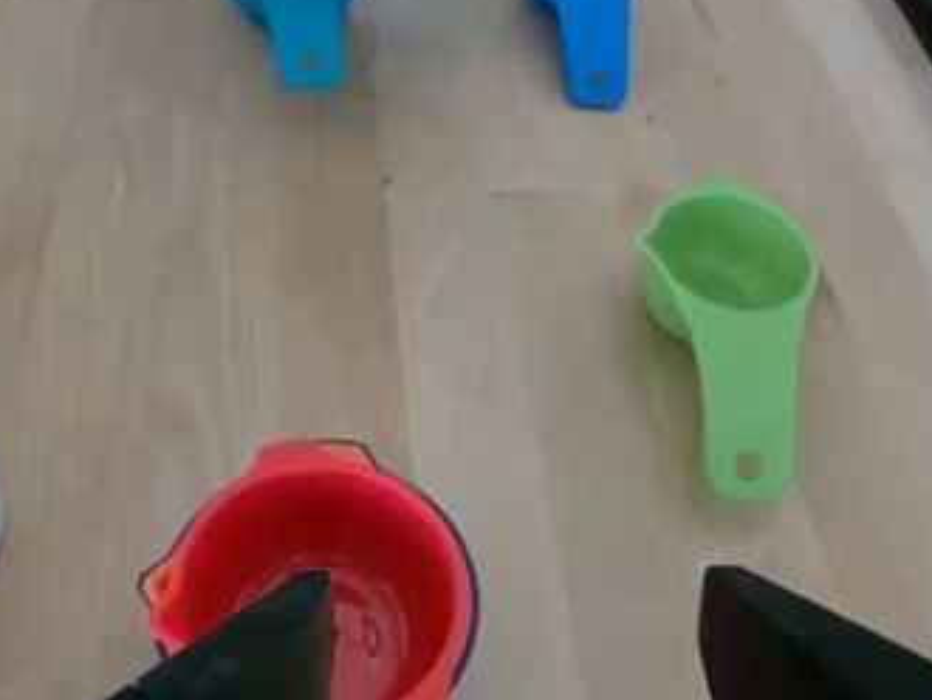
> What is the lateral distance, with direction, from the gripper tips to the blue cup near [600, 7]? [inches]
2.9 inches right
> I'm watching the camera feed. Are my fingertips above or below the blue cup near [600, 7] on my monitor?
below
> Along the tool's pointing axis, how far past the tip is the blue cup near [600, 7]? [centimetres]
39.5 centimetres
